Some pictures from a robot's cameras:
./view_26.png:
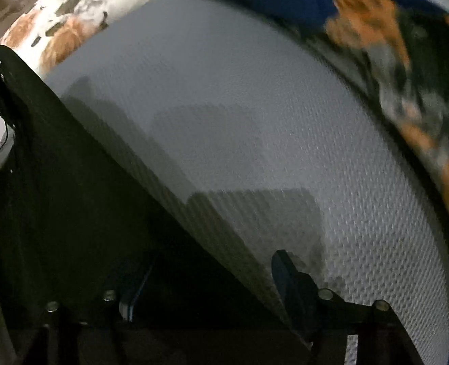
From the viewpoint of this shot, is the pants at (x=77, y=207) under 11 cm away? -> no
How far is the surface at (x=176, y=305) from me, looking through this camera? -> ~11.9 cm
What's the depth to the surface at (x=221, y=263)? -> ~12.9 cm
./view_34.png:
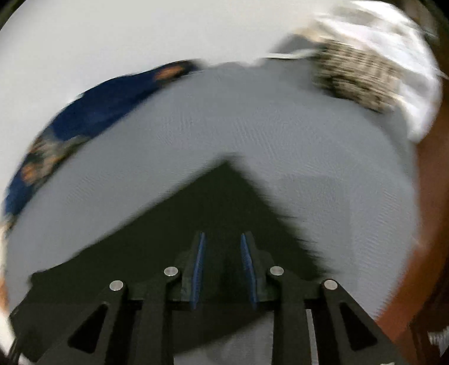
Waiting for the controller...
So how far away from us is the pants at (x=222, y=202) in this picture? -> ~20.8 cm
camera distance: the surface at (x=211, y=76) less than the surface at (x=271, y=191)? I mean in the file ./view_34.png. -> no
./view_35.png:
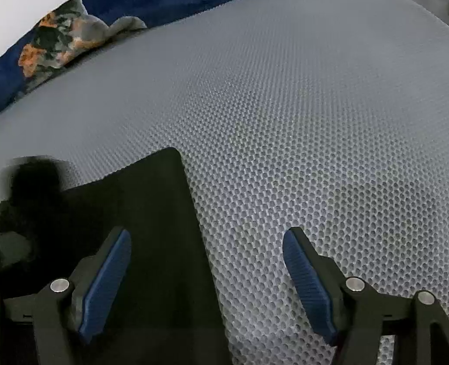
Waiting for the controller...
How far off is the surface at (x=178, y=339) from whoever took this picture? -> ~17.0 cm
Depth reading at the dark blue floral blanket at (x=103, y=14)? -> ~38.3 cm
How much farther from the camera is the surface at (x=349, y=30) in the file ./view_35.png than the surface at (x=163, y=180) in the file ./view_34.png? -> 5.0 cm
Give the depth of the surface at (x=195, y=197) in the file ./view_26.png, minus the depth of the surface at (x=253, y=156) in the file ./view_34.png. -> -8.7 cm
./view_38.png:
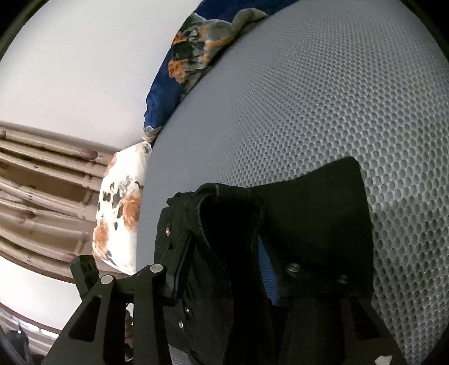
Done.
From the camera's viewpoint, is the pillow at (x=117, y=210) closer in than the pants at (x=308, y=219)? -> no
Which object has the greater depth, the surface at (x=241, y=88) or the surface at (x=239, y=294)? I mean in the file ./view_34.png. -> the surface at (x=241, y=88)
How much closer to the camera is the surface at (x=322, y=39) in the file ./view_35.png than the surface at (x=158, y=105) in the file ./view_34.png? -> 7.9 cm
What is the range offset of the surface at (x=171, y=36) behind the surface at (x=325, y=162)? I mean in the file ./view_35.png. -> ~17.6 cm
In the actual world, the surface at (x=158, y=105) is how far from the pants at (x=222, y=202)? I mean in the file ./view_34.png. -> ~30.6 cm
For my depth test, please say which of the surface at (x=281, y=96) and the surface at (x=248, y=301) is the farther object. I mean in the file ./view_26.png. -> the surface at (x=281, y=96)
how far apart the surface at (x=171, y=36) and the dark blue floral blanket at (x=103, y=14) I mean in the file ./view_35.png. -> ~14.5 cm
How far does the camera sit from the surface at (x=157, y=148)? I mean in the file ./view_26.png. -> ~16.8 cm
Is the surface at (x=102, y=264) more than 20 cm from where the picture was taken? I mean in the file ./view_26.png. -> no
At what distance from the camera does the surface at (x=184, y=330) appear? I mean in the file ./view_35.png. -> ~17.4 cm
